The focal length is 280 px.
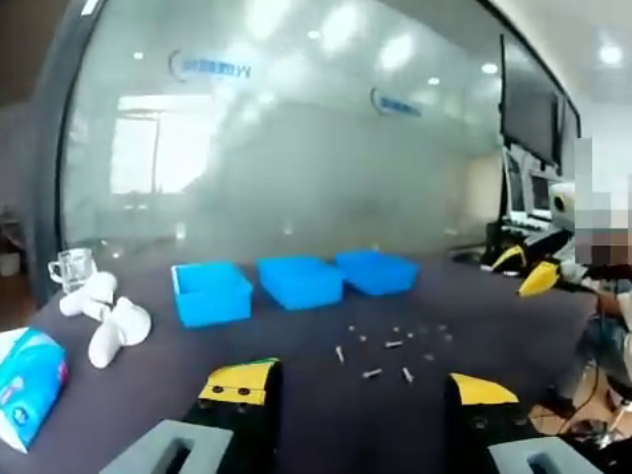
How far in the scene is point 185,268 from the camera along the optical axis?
1.621ft

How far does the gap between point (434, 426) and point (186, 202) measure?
2.297 feet

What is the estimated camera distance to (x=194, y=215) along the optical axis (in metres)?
0.69

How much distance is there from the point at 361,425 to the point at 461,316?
30.5 centimetres

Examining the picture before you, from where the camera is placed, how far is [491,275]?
2.172ft

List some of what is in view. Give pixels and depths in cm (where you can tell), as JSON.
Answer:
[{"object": "frosted glass wall", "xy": [291, 140]}, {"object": "dark table", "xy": [331, 444], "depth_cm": 18.6}, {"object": "clear glass cup", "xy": [72, 266]}]

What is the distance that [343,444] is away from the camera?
7.29 inches

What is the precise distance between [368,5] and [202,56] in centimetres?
62.9

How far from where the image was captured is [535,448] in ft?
0.13

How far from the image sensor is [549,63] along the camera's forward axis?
1.48 meters

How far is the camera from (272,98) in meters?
0.72

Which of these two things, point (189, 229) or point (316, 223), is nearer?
point (189, 229)

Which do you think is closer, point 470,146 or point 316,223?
point 316,223

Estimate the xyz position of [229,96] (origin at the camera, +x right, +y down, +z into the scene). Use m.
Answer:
(-0.246, -0.372, 0.663)

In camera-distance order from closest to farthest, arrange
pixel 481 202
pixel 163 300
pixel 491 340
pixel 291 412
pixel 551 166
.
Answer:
1. pixel 291 412
2. pixel 491 340
3. pixel 163 300
4. pixel 551 166
5. pixel 481 202

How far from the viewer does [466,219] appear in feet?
3.92

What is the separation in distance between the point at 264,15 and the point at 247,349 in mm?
857

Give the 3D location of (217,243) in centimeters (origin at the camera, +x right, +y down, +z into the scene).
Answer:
(-26.9, 1.6, 72.9)
